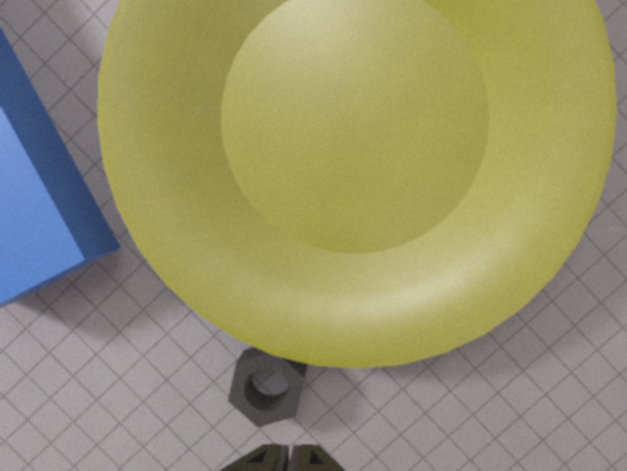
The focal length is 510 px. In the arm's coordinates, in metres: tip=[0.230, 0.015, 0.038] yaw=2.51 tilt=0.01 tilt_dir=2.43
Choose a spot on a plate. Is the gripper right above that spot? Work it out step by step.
Plate: pixel (357, 141)
Spot straight below the gripper: (312, 365)
Offset right in the picture ≈ 0.018 m
Offset up in the picture ≈ 0.086 m
Picture right, in the arm's axes = (cos(yaw), sin(yaw)) = (cos(2.51), sin(2.51)) = (-0.807, 0.590)
Picture up, in the arm's axes = (-sin(yaw), cos(yaw)) = (-0.590, -0.807)
Move = offset right × picture right + offset up × picture up = 0.018 × (-0.807, 0.590) + 0.086 × (-0.590, -0.807) = (-0.065, -0.059) m
Goal = tip + move = (0.230, 0.015) + (-0.065, -0.059) = (0.165, -0.044) m
Length of the move = √((-0.065)² + (-0.059)²) = 0.088 m
Lined up (within 0.02 m)? 0.088 ≥ 0.02, so no
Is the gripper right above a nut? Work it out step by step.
Nut: pixel (261, 401)
Spot straight below the gripper: (312, 365)
Offset right in the picture ≈ -0.019 m
Offset up in the picture ≈ -0.011 m
Picture right, in the arm's axes = (cos(yaw), sin(yaw)) = (cos(2.51), sin(2.51)) = (-0.807, 0.590)
Picture up, in the arm's axes = (-sin(yaw), cos(yaw)) = (-0.590, -0.807)
Move = offset right × picture right + offset up × picture up = -0.019 × (-0.807, 0.590) + (-0.011) × (-0.590, -0.807) = (0.022, -0.002) m
Goal = tip + move = (0.230, 0.015) + (0.022, -0.002) = (0.252, 0.013) m
Length of the move = √(0.022² + (-0.002)²) = 0.022 m
Lined up (within 0.02 m)? 0.022 ≥ 0.02, so no
